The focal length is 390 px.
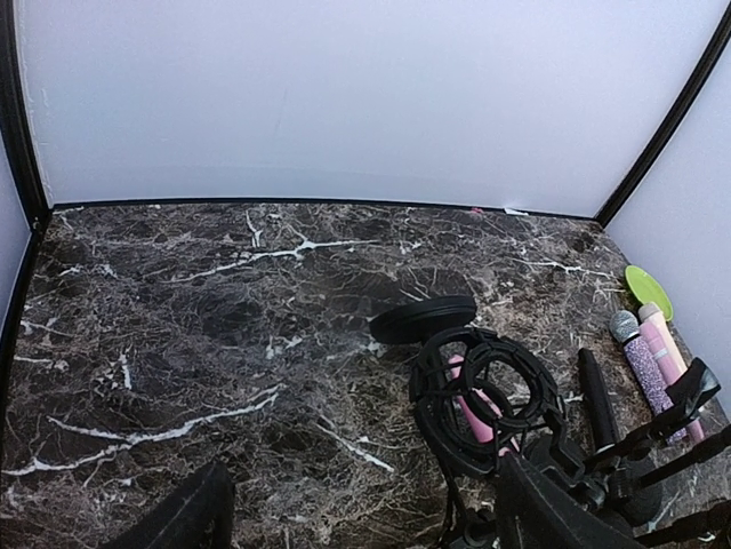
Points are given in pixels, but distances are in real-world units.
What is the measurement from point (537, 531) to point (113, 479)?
33.1 cm

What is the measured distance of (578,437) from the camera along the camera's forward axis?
41.0 centimetres

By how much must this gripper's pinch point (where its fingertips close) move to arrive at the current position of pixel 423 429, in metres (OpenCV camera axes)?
(0.030, 0.021, 0.088)

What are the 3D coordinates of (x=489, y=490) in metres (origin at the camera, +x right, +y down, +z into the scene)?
(0.135, 0.216, 0.341)

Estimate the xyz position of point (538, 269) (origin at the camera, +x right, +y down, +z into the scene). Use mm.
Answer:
(311, -12, 619)

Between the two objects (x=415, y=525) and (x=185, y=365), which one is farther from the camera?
(x=185, y=365)

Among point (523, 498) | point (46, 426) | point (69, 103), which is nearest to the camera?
point (523, 498)

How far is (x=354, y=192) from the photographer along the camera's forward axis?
0.62 metres

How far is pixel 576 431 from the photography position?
1.363ft

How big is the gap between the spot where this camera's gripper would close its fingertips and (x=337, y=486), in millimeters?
259

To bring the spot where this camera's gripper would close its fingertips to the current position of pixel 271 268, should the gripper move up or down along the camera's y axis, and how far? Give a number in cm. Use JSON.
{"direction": "up", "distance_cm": 6.4}

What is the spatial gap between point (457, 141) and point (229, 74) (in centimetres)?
36.3

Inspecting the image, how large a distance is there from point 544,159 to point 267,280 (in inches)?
22.36

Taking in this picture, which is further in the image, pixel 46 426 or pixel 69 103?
pixel 69 103

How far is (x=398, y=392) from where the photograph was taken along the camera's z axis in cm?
39.7

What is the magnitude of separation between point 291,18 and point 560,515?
48.4 centimetres

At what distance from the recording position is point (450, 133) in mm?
576

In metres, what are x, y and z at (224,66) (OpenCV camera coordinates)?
(-0.156, -0.247, 0.401)

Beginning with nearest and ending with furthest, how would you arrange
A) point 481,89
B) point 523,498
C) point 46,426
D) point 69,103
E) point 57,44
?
point 523,498
point 46,426
point 57,44
point 69,103
point 481,89

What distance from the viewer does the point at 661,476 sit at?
0.33m

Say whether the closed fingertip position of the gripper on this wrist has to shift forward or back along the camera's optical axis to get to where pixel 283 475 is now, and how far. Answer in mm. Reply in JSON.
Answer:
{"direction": "forward", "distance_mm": 216}

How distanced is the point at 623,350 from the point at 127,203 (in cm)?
80.0

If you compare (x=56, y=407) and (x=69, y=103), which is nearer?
(x=56, y=407)

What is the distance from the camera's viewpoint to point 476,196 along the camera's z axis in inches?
27.65

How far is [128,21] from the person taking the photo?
1.042 feet

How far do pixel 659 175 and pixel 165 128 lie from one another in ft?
3.36

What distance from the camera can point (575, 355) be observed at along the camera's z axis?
0.51 metres
